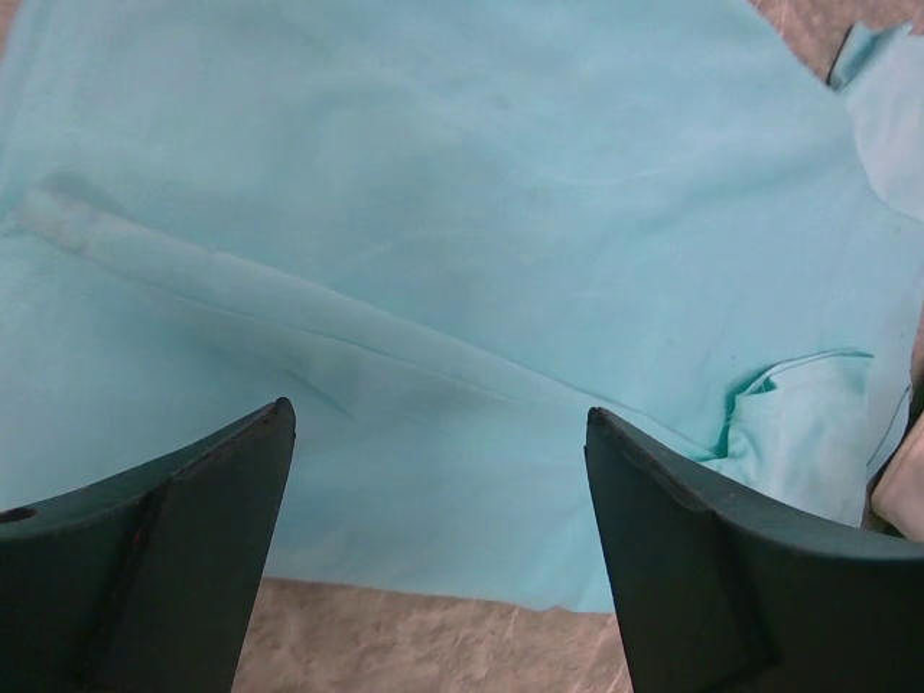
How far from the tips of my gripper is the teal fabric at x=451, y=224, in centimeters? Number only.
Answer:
11.1
